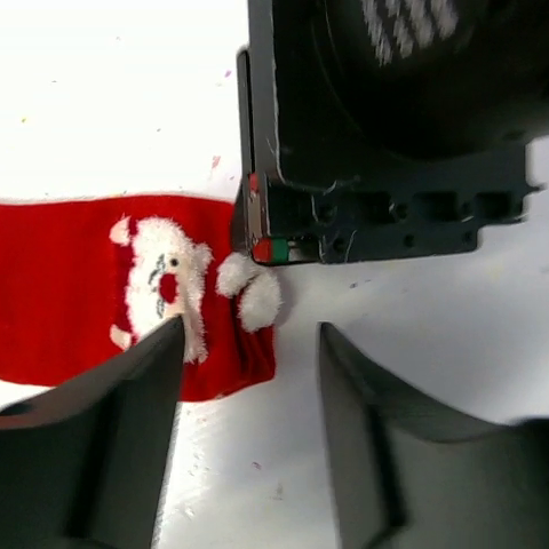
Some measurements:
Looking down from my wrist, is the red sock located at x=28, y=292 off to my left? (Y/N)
Y
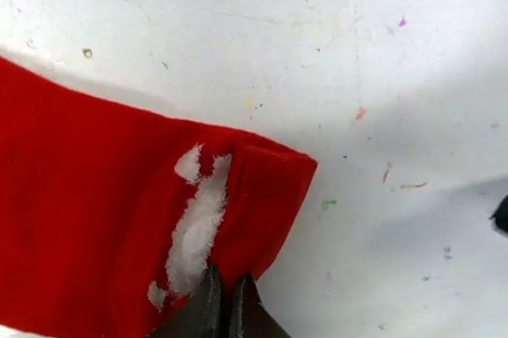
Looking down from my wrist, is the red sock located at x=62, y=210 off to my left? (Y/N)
Y
